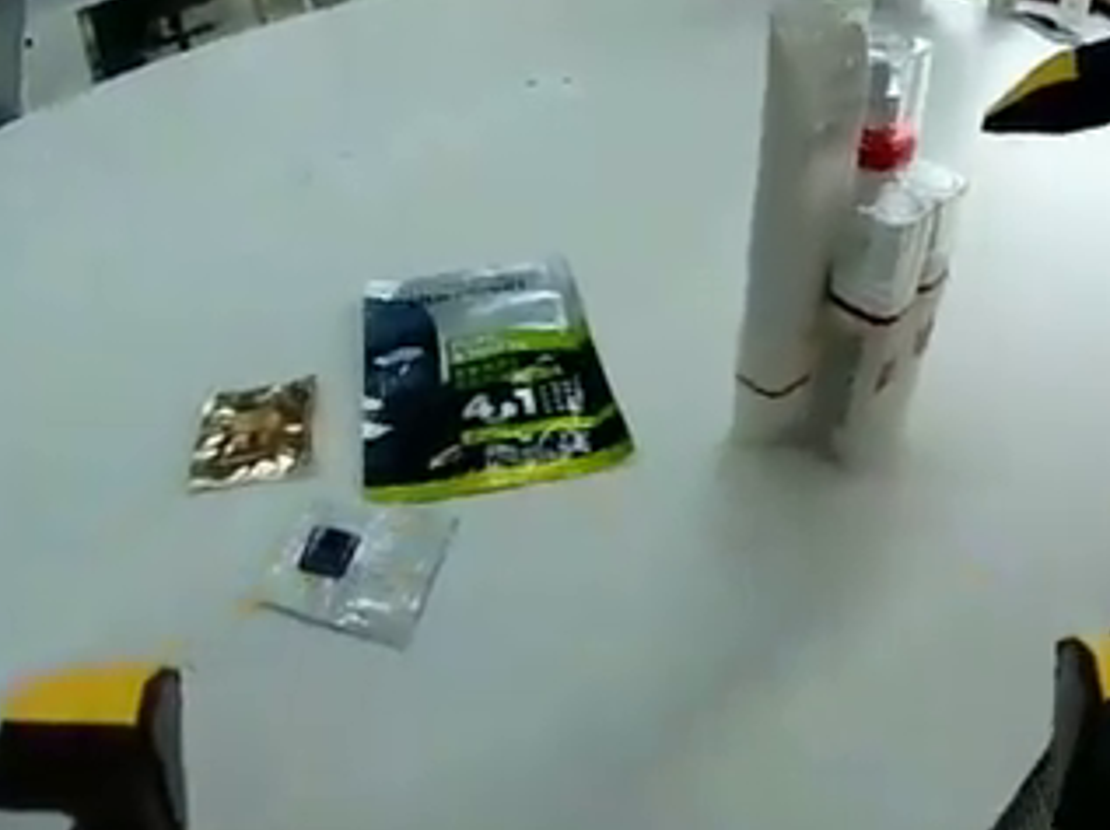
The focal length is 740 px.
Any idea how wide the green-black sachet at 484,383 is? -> 11.7 centimeters
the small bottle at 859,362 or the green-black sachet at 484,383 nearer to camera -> the small bottle
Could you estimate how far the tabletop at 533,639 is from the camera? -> 24.3 centimeters
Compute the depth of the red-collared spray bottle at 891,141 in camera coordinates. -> 26.8 centimeters
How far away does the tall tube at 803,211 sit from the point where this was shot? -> 24.5 centimeters
